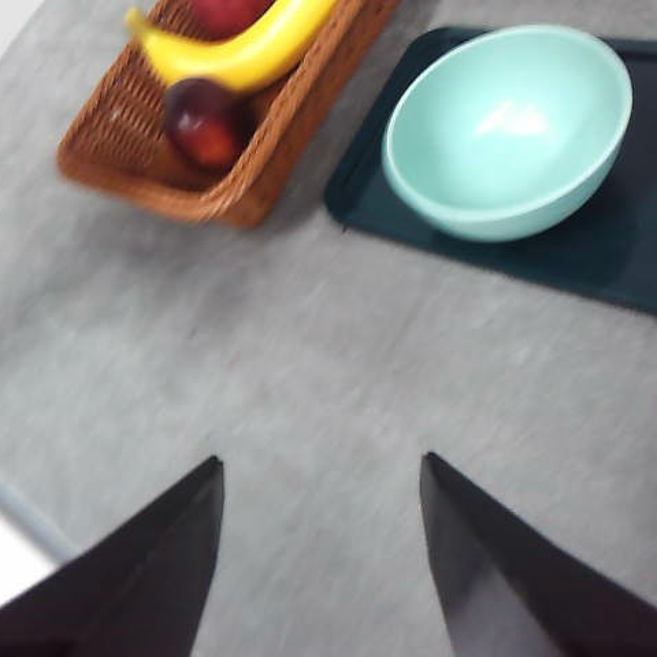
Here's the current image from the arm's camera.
How close are the fingertips to the yellow banana at <247, 48>, distance-wise?
(A) 197 mm
(B) 1629 mm
(C) 806 mm
(D) 399 mm
(D)
What is the forward (approach-axis) distance from the jaw tips to the bowl at <507, 130>?
(A) 590 mm
(B) 285 mm
(B)
In end-effector terms, how much left/right and up/down until the tool tip points at the bowl at <507, 130>?
(A) 112 mm to the left; 47 mm down
(B) 112 mm to the left; 47 mm up
(C) 112 mm to the right; 47 mm down
(D) 112 mm to the right; 47 mm up
(D)
